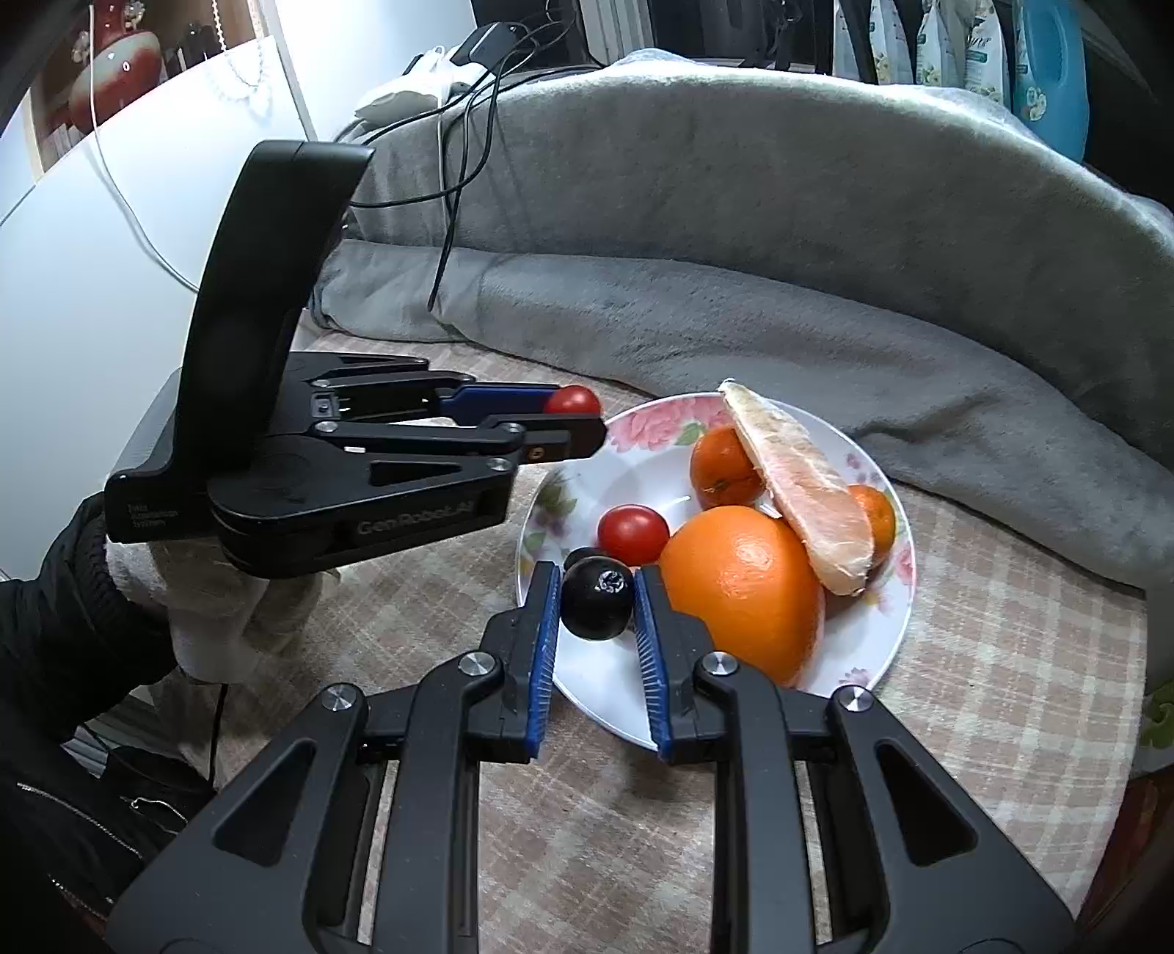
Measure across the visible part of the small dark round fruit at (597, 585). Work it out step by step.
True span ≈ 2.4 cm
Edge pixels: (597, 556), (597, 640)
Span in the image = 640 - 556 = 84 px
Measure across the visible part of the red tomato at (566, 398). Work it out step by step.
True span ≈ 2.2 cm
Edge pixels: (548, 398), (599, 400)
Span in the image = √((599 - 548)² + (400 - 398)²) = 51 px
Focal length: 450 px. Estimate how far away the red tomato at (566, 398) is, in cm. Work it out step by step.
Depth = focal length × true span / span in the image = 450 × 2.2 / 51 = 19.4 cm
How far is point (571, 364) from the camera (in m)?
0.318
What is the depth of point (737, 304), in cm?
24.1
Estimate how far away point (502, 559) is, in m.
0.237
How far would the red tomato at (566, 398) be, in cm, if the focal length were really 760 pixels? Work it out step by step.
Depth = focal length × true span / span in the image = 760 × 2.2 / 51 = 32.8 cm
